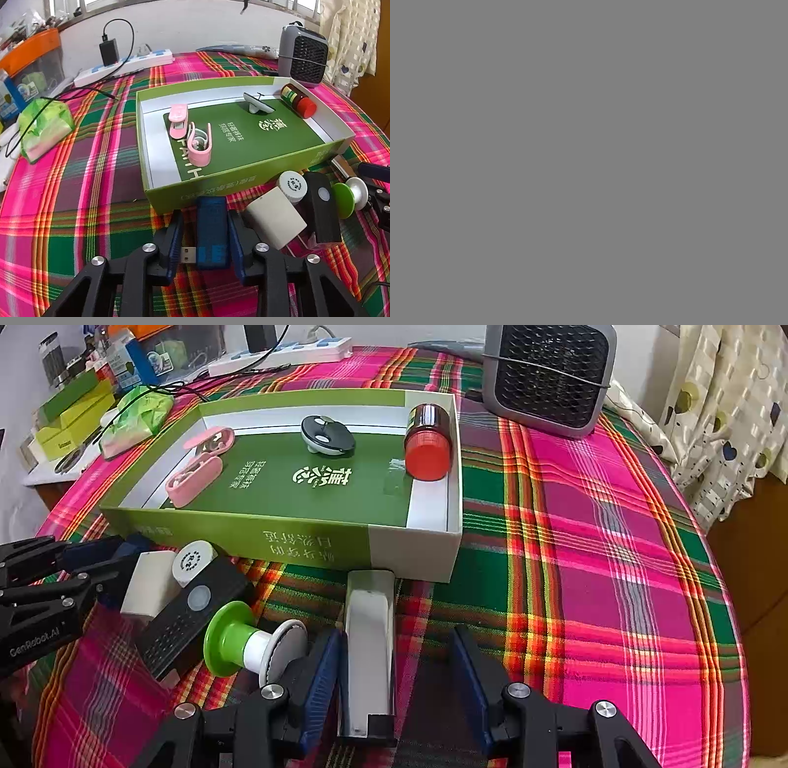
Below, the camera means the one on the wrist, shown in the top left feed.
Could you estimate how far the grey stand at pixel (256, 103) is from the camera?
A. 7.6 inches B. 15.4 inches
A
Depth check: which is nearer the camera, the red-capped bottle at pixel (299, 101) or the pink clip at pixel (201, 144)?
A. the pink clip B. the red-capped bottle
A
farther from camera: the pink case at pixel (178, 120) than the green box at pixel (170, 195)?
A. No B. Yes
B
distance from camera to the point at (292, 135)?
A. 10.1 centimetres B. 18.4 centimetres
B
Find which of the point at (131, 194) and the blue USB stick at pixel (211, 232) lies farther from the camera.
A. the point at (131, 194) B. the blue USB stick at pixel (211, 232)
A
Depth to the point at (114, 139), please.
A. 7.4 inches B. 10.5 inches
A
